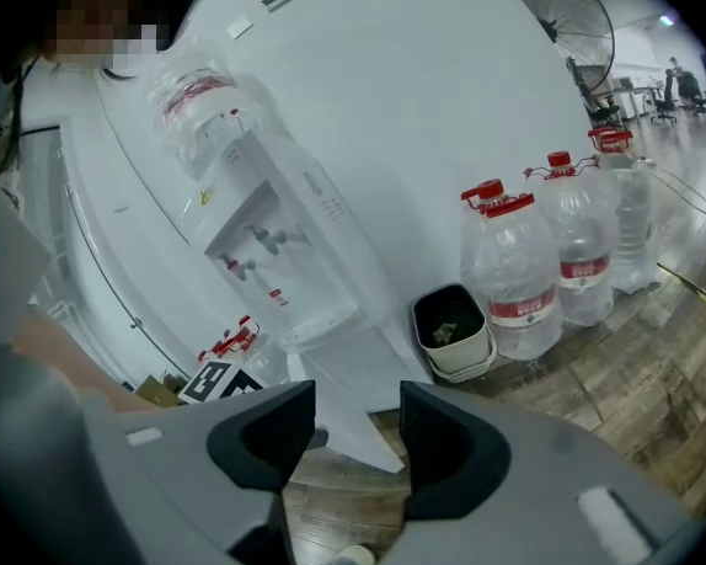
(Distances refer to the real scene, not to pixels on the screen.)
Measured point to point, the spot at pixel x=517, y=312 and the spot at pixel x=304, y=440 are 0.527 meters apart.
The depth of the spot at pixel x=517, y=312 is 0.370 meters.
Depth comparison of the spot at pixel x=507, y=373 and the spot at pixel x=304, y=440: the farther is the spot at pixel x=507, y=373.
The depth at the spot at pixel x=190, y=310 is 0.771 meters.
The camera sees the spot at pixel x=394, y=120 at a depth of 0.421 meters.
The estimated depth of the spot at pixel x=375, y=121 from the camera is 0.429 meters.
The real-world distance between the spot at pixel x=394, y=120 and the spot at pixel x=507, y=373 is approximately 0.820 meters.
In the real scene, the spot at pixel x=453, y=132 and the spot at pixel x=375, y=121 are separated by 0.222 meters, point to point.
